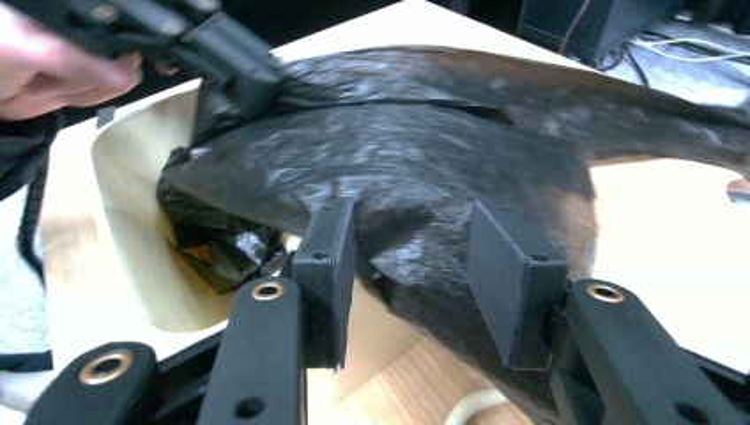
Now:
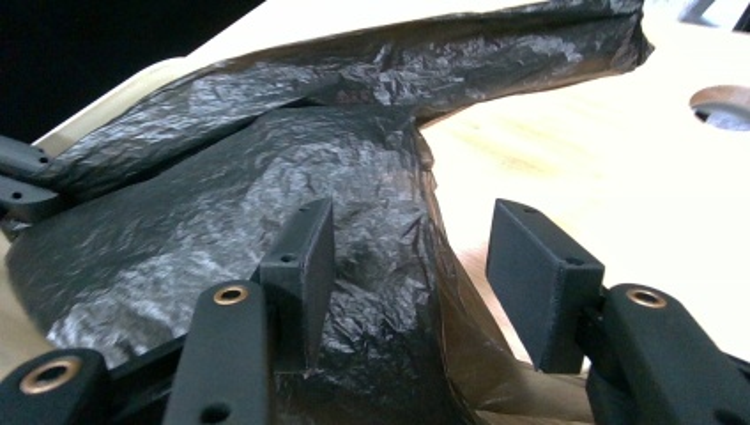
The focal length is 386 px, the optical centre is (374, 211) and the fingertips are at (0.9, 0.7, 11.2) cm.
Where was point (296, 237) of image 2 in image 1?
[507, 177]
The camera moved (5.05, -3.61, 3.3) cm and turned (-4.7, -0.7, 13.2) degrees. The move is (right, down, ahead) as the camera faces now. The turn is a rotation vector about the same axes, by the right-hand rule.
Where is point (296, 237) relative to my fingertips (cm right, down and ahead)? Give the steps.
Match in image 1: (507, 177)
Lens distortion: small
Corrected for the turn = (507, 177) rotated by (4.7, 0.7, -13.2) degrees = (499, 114)
Parallax in x = 499 − 296 = 203 px
Pixels from centre = 499 − 374 = 125 px
Depth = (focal length × move right − pixels from centre × move ahead) ÷ parallax = (386 × 5.05 − 125 × 3.3) ÷ 203 = (1949.3 − 412.5) ÷ 203 = 1536.8 ÷ 203 = 7.6 cm
Right of the camera = (x − centre x) × depth ÷ focal length = (296 − 374) × 7.6 ÷ 386 = -1.5 cm
Down from the camera = (y − centre y) × depth ÷ focal length = (237 − 211) × 7.6 ÷ 386 = 0.5 cm
From the fingertips = (right, down, depth) − fingertips = (-1.5, 0.5, 7.6) − (0.9, 0.7, 11.2) = (-2.4, -0.2, -3.6) cm
Between the fingers? maybe
